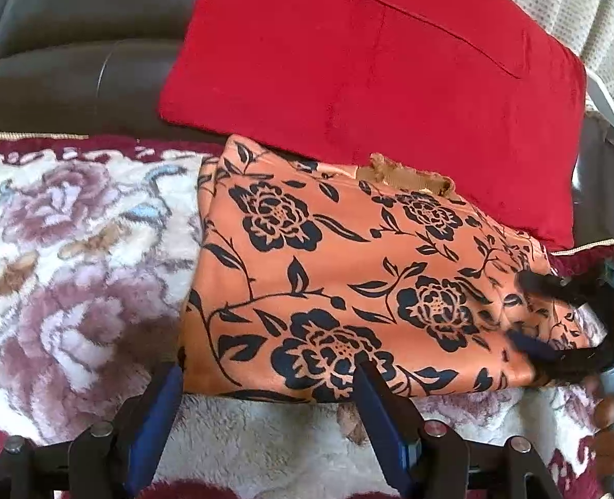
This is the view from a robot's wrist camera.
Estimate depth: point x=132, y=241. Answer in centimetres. about 21.9cm
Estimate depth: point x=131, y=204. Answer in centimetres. about 25.1cm
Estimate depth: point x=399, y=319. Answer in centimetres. about 21.6cm
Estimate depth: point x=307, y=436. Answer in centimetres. about 16.5cm
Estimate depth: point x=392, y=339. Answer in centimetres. about 19.7cm
